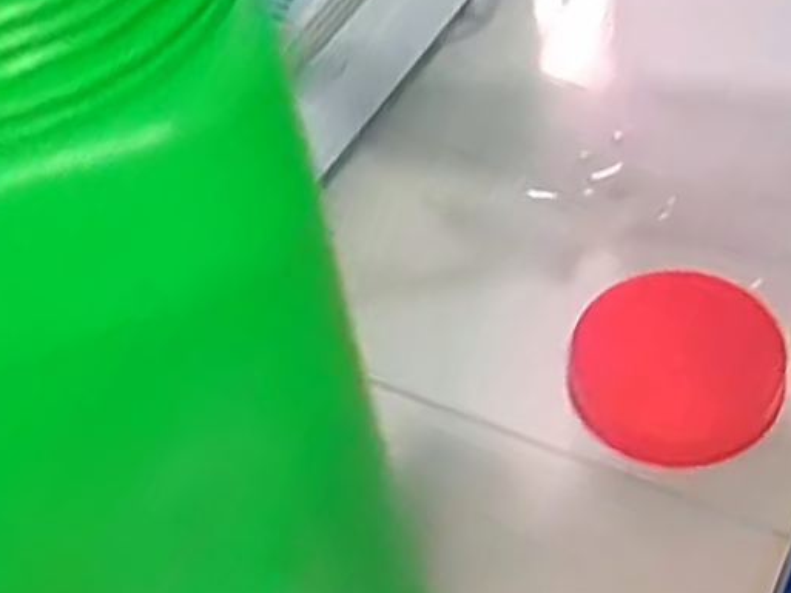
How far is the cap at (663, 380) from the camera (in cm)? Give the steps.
Edges: (565, 368), (786, 368)
Real size ≈ 12.5 cm
Size in the image = 786 − 565 = 221 px
Focal length ≈ 1220 px
Depth = focal length × real size / size in the image = 1220 × 12.5 / 221 = 69.0 cm
